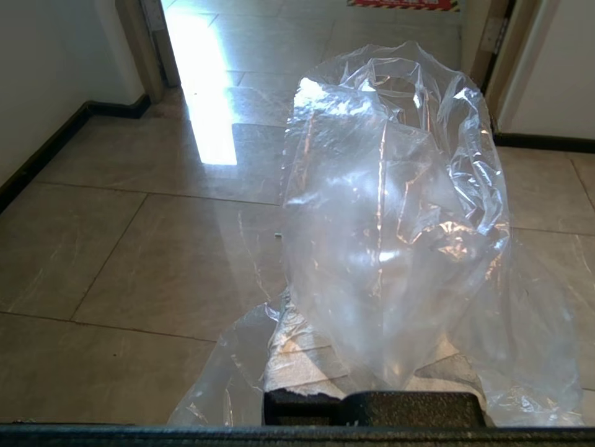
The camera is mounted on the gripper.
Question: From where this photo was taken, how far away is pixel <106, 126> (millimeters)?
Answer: 1392 millimeters

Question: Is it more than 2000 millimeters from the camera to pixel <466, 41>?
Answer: No

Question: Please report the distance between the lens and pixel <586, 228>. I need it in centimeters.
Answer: 102 centimeters

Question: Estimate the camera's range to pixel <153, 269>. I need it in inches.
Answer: 38 inches

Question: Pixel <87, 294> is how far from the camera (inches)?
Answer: 36 inches

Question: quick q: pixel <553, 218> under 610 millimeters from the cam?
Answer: No

